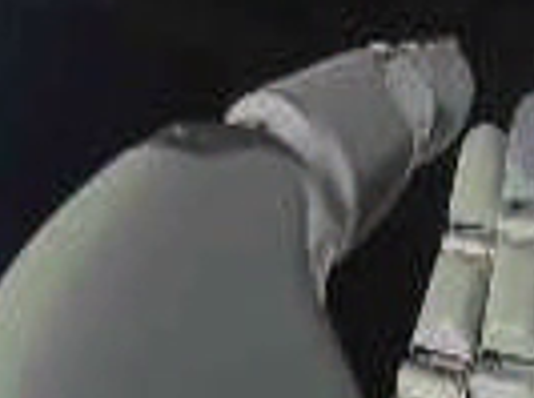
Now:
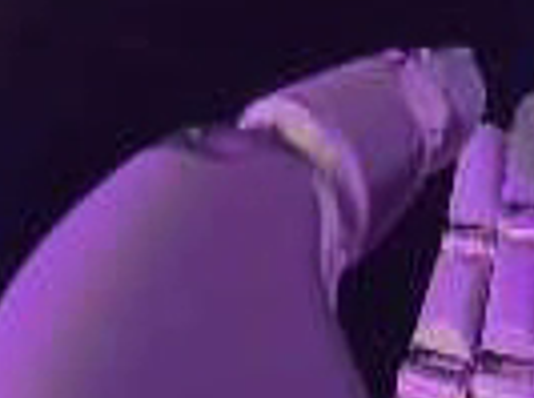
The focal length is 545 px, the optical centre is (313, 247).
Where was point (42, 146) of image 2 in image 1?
[56, 121]
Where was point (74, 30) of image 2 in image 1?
[83, 2]
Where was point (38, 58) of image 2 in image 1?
[48, 34]
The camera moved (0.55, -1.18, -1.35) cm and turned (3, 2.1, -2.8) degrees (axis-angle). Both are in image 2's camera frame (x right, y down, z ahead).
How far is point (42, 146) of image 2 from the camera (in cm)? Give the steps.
Match in image 1: (56, 121)
Lens distortion: too large to triangulate
Estimated depth ≈ 100.1 cm
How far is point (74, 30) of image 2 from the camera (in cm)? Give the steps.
Match in image 1: (83, 2)
Lens distortion: too large to triangulate
Estimated depth ≈ 105.6 cm
